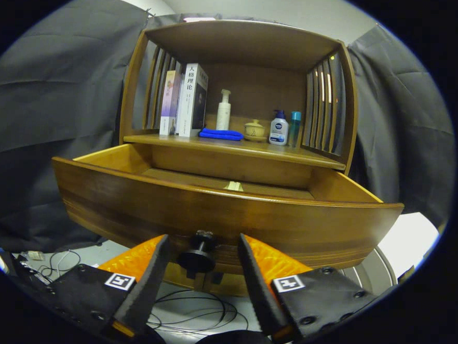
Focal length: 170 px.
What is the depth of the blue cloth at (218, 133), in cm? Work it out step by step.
True size ~ 13.2 cm
Endpoints: (200, 132), (242, 136)
Size in the image = sqrt((242 - 200)**2 + (136 - 132)**2) = 42 px
Depth = focal length * true size / size in the image = 170 * 13.2 / 42 = 53.4 cm
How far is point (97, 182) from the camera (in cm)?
16.6
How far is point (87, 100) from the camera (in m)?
0.681
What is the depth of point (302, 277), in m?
0.061
